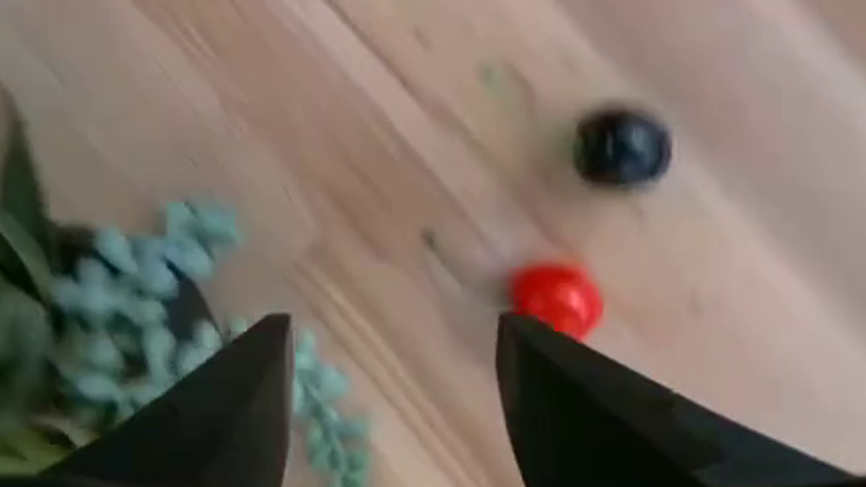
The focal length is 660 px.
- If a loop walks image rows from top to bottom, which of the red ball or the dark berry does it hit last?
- the red ball
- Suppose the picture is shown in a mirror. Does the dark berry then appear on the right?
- no
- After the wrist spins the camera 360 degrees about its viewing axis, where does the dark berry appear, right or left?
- right
